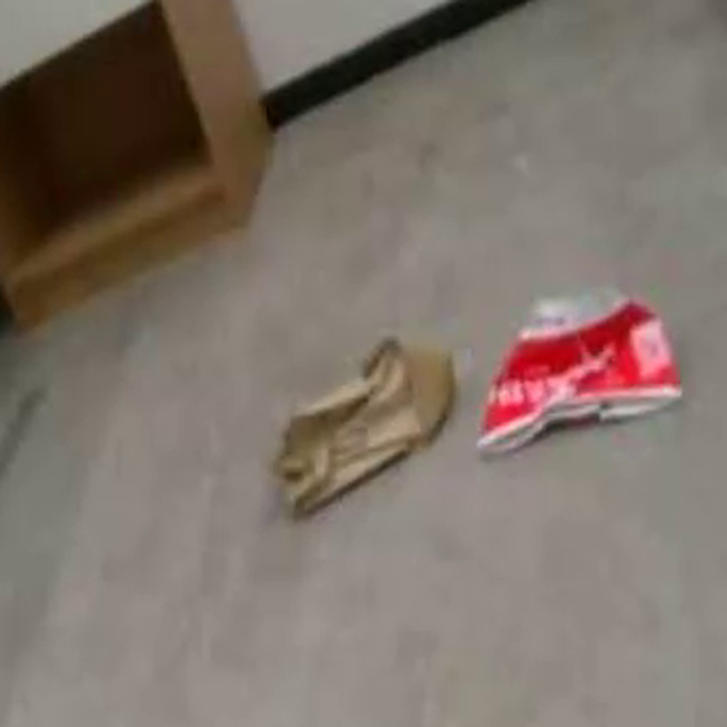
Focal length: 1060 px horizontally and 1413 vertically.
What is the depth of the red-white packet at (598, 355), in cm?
85.6
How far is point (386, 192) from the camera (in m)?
1.402
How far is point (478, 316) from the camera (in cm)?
106.9
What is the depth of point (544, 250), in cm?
110.3
